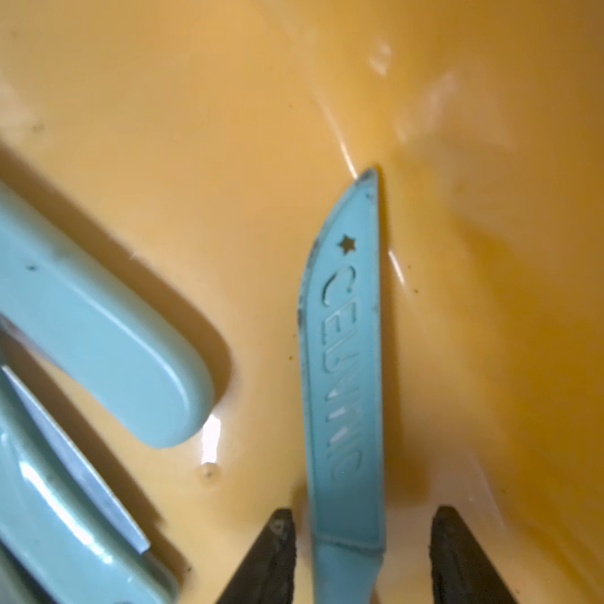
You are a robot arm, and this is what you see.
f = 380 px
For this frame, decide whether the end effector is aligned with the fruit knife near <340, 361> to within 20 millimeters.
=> no
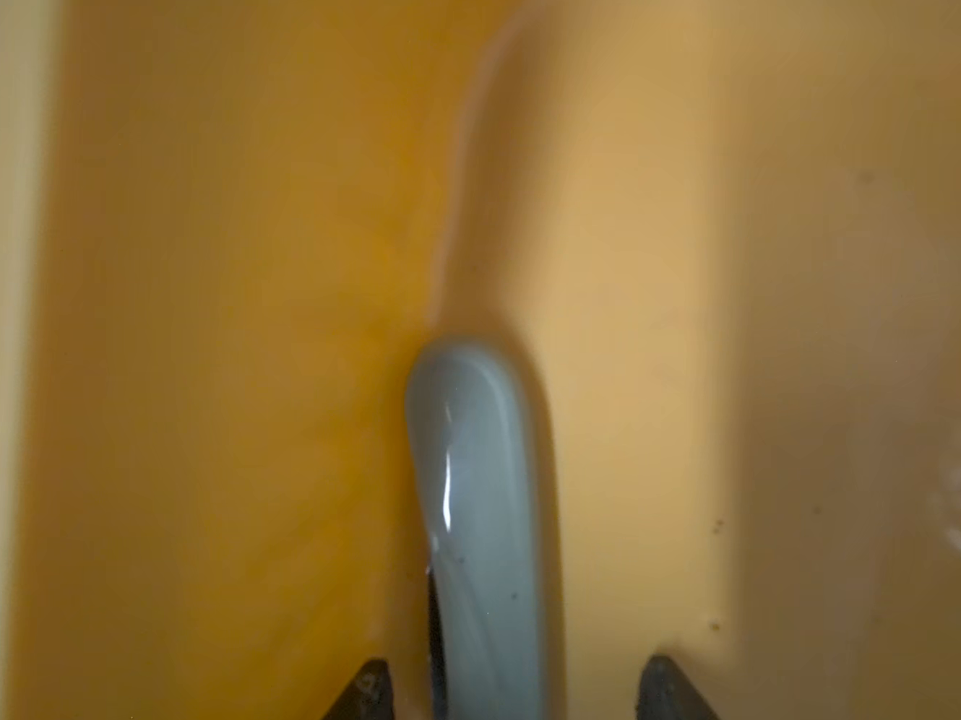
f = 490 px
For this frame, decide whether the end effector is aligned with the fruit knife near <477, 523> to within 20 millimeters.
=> no
